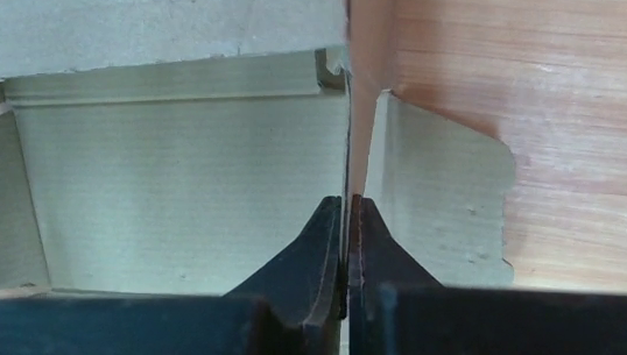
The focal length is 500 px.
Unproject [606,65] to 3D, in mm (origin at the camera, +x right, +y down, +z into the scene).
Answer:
(103, -39, 166)

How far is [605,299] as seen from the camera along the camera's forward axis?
33 mm

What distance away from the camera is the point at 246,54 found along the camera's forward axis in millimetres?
101

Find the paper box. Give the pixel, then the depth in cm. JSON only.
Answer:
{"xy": [148, 178], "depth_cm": 22.6}

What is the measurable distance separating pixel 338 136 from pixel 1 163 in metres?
0.15

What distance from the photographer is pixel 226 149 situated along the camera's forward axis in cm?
21.2

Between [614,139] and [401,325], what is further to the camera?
[614,139]

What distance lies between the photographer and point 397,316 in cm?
3.3

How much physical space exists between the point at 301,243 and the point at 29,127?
0.601ft

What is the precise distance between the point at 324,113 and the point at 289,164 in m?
0.03

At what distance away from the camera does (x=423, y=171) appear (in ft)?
0.64

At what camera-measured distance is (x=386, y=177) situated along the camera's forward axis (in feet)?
0.65

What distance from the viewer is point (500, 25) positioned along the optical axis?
0.561 ft

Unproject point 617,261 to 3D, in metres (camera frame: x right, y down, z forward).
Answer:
(0.116, 0.032, 0.185)

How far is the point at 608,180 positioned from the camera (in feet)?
0.58

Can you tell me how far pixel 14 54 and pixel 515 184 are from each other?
16.3cm

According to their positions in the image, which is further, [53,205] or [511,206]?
[53,205]
